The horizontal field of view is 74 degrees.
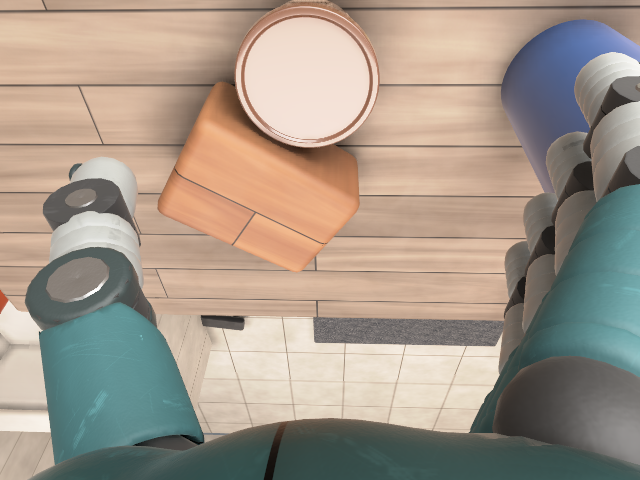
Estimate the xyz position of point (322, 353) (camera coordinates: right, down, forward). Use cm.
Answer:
(1.5, 68.5, 258.3)

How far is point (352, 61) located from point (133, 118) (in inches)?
8.68

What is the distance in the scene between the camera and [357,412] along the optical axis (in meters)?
3.130

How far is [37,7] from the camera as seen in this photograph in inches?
13.13

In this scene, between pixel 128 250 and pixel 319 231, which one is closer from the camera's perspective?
pixel 128 250

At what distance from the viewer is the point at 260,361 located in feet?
8.771

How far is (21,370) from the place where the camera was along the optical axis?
7.250 ft

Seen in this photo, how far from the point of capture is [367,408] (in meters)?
3.079

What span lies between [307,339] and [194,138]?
225.9 cm

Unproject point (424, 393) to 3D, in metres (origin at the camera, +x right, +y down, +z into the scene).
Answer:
(0.706, 1.037, 2.892)

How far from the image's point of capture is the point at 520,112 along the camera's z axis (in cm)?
32.0

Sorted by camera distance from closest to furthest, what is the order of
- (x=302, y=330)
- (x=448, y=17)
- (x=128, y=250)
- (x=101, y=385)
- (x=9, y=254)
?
(x=101, y=385)
(x=128, y=250)
(x=448, y=17)
(x=9, y=254)
(x=302, y=330)

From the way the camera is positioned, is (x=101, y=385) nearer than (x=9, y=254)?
Yes

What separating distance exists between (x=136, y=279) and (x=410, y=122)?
1.101ft

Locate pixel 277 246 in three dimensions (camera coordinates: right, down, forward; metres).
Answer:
(-0.039, 0.006, 0.395)

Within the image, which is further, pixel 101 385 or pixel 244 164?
pixel 244 164

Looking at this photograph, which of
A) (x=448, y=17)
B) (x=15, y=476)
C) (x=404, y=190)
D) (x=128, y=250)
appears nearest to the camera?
(x=128, y=250)

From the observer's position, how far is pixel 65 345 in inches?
3.35

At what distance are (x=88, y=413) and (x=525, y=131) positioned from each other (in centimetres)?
32.2

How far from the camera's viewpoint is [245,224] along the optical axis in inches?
14.85

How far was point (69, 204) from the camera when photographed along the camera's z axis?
0.390ft

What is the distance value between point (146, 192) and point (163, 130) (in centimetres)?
8.4

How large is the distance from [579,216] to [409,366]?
2.718 meters
